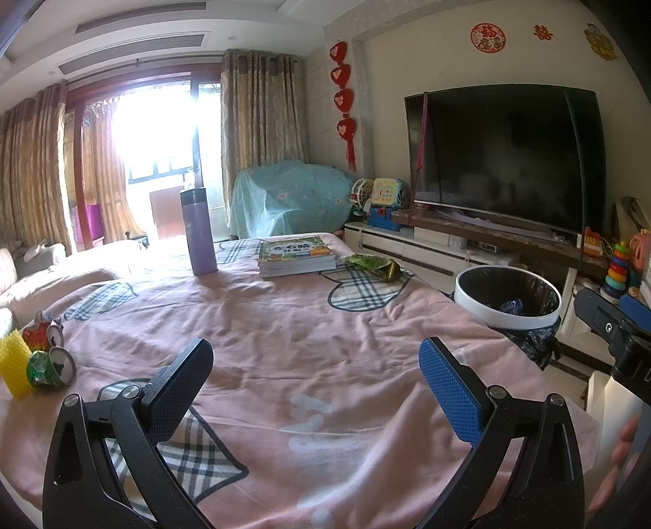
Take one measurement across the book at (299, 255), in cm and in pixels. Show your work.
Real span ≈ 15.6 cm
Opposite edges: (258, 260), (333, 252)
Apparent span = √((333 − 258)² + (260 − 252)²) = 75 px
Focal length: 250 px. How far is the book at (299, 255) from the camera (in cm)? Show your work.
Distance = focal length × real span ÷ apparent span = 250 × 15.6 ÷ 75 = 52.0 cm
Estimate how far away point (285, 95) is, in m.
2.260
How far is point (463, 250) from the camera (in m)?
1.114
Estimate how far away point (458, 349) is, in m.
0.237
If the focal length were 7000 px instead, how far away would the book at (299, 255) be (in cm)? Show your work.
Distance = focal length × real span ÷ apparent span = 7000 × 15.6 ÷ 75 = 1456.0 cm
